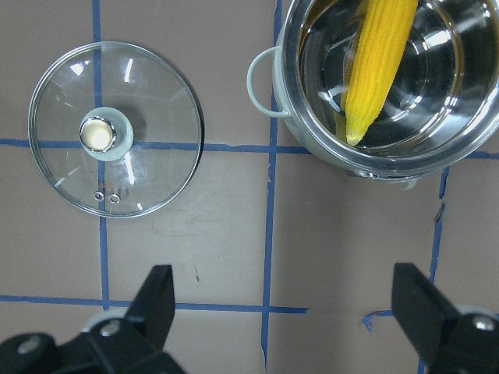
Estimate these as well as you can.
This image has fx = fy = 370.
Question: Point the gripper at the corn at (388, 19): going by the camera picture, up or down?
Answer: To be aimed dead at the corn at (388, 19), I should move in my camera view up.

Question: Point the gripper at the lid at (117, 117): going by the camera picture, up or down?
Answer: To be aimed dead at the lid at (117, 117), I should move in my camera view up.

Question: How far must the jaws travel forward to reach the level of the corn at (388, 19)?
Answer: The remaining forward travel before the fingers are even with the corn at (388, 19) is 274mm.

Question: I'd like the distance from the camera to the lid at (117, 117).
Answer: The distance between the lens and the lid at (117, 117) is 456mm.

Question: How far across, left or right, is the corn at (388, 19) from the jaws?
Answer: The horizontal offset in the image from the tool tip to the corn at (388, 19) is 125mm to the right.

Question: Compared with the jaws, is the lid at (117, 117) on the left or the right?
Answer: Relative to the gripper, the lid at (117, 117) is on the left.

